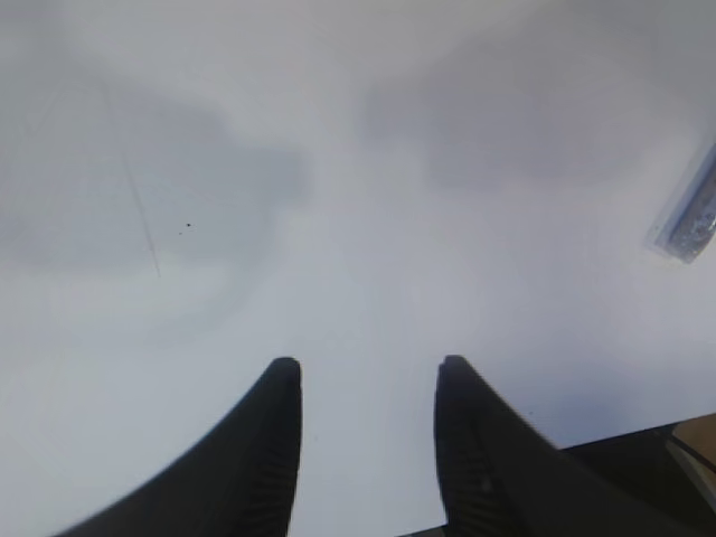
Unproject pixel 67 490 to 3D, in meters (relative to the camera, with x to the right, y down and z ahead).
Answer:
(-0.119, 0.099, 0.228)

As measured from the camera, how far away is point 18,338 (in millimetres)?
216

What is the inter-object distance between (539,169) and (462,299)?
6.3cm

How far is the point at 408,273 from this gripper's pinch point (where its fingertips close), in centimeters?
11.5

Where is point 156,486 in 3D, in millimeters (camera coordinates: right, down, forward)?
(-26, 31, 72)

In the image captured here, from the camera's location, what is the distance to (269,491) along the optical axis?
0.087 metres

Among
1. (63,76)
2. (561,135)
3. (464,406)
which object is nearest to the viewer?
(464,406)

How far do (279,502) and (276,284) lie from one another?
13.4 centimetres

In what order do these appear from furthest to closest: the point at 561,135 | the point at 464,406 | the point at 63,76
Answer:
1. the point at 561,135
2. the point at 63,76
3. the point at 464,406

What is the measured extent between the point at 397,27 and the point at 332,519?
0.209 meters

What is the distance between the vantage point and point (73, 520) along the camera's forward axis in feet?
0.756

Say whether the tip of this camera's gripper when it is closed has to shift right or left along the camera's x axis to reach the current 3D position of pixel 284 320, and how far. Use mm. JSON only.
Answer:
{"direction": "left", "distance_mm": 33}

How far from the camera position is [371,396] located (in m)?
0.239

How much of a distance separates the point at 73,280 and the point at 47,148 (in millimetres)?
51

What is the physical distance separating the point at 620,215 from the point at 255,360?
0.167 meters

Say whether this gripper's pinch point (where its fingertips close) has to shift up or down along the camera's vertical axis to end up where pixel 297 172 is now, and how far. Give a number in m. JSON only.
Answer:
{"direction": "up", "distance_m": 0.063}

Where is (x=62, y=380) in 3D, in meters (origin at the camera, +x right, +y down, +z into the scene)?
(-0.118, 0.052, 0.221)

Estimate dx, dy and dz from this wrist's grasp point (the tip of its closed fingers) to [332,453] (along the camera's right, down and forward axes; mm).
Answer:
(-13, 57, 120)

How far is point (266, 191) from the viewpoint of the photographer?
21.9 cm

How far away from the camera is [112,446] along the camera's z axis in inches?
8.97

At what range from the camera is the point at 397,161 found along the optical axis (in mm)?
223

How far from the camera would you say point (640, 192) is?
23.7 cm

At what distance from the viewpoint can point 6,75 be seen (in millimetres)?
200

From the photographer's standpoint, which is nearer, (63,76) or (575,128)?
(63,76)

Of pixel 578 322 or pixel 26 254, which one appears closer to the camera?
pixel 26 254

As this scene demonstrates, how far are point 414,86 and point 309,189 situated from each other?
58 millimetres

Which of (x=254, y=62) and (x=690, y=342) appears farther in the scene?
(x=690, y=342)
